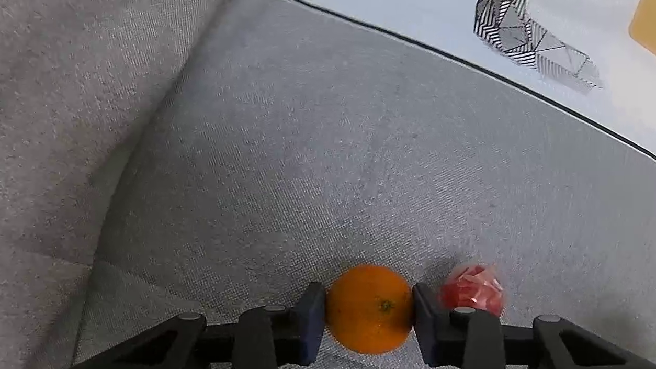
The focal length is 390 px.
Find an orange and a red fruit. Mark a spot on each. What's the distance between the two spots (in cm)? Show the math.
Orange: at (370, 302), depth ≈ 15.1 cm
Red fruit: at (474, 286), depth ≈ 16.4 cm
Gap in the image plane ≈ 4.6 cm
Depth gap = 16.4 - 15.1 = 1.3 cm
Total distance = √(gap in the image plane² + depth gap²) = √(4.6² + 1.3²) = 4.8 cm
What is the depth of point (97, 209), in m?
0.130
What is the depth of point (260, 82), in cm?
21.2
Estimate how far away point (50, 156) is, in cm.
10.6
